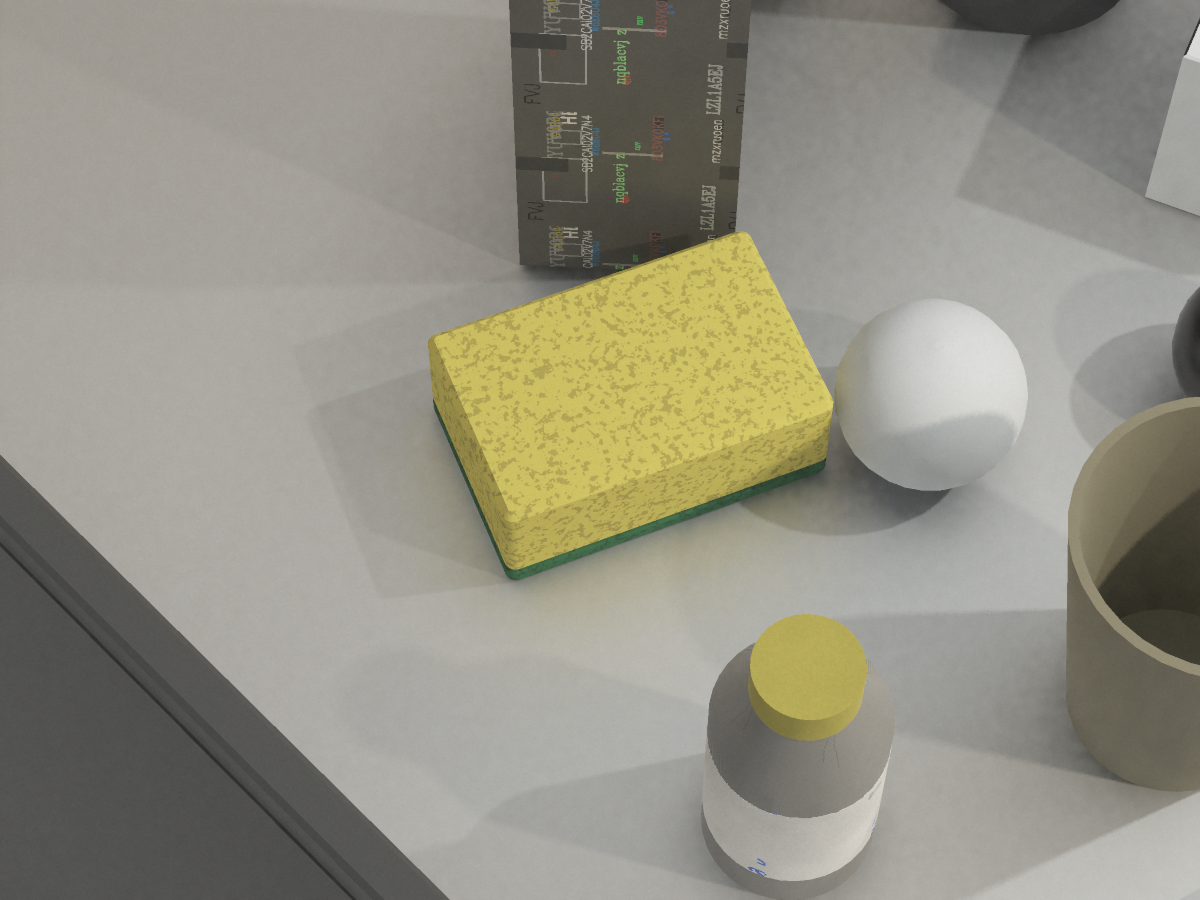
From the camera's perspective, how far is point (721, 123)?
3.005 ft

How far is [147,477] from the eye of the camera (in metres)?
0.954

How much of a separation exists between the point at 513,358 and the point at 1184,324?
199 millimetres

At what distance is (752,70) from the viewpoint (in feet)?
3.368

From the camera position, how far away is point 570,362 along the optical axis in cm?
92.7

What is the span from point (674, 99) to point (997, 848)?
23.2 centimetres

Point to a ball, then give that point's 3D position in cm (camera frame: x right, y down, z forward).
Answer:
[931, 394], at (9.5, -1.6, 90.7)

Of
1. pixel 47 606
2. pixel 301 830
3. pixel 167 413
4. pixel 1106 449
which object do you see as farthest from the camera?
pixel 167 413

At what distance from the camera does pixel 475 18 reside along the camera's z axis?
3.401 feet

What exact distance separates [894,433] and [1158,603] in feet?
0.307

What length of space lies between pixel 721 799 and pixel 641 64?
0.682ft

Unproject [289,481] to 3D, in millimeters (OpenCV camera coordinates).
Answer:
(-93, 9, 953)

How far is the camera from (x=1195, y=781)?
0.896 meters

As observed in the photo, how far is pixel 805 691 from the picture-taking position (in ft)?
2.651

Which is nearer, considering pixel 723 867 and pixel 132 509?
pixel 723 867

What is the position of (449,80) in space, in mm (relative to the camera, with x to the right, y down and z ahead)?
(-49, -120, 1025)

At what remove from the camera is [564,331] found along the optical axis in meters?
0.932

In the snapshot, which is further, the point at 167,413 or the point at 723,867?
the point at 167,413
